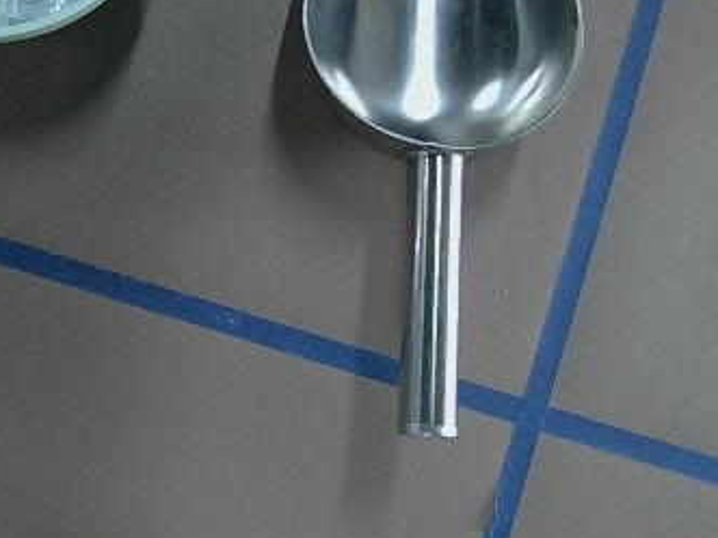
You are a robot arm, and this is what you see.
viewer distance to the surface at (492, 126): 35 cm
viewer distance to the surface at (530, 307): 39 cm
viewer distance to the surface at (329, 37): 35 cm
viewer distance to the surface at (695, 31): 41 cm
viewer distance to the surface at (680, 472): 40 cm
